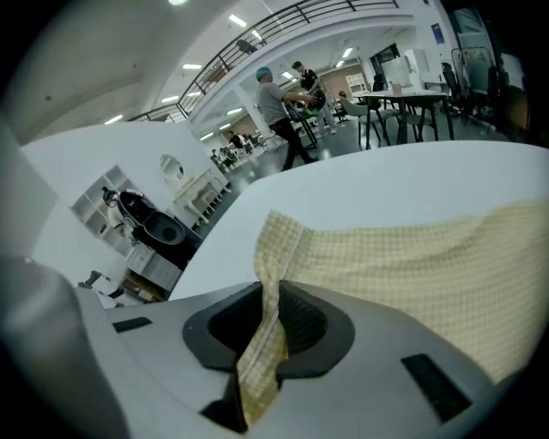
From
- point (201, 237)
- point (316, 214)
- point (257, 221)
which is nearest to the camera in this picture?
point (316, 214)

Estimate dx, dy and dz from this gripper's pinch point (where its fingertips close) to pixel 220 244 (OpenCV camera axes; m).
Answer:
(-0.093, 0.001, 0.133)

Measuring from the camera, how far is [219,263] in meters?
0.20

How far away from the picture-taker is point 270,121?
1.47m

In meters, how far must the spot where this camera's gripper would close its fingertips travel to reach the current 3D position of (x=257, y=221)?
0.14

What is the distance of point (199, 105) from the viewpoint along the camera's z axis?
3.38 meters

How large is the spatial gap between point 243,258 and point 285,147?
3.95 meters

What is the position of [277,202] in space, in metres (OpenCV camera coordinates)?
(0.010, -0.027, 0.246)

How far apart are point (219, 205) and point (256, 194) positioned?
2.76 meters

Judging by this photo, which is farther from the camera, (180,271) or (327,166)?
(180,271)

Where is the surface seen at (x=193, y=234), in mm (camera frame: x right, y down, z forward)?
(-1341, 299, 2005)

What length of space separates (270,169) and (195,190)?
1633 millimetres

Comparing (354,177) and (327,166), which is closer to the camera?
(354,177)

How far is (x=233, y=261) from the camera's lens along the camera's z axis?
193 millimetres

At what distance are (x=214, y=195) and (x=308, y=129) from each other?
2.57 metres

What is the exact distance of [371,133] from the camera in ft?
5.78

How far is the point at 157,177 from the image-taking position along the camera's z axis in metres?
1.90

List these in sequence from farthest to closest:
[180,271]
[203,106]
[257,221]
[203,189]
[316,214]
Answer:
[203,106] > [203,189] > [180,271] > [257,221] > [316,214]

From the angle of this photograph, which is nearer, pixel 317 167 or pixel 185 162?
pixel 317 167

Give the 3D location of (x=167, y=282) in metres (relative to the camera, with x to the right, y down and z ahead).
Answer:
(-1.531, 0.962, 1.478)

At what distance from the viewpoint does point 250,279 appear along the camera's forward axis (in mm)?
154

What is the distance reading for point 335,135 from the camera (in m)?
2.45

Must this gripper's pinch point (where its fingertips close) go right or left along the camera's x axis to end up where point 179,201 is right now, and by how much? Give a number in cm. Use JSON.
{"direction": "left", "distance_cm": 174.6}

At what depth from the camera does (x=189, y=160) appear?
2.57m

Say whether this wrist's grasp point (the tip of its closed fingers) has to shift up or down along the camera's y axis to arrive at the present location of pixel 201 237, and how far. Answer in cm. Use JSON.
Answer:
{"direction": "down", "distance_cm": 31.0}

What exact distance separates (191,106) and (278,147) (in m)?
4.13

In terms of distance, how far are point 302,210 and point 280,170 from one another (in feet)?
8.01
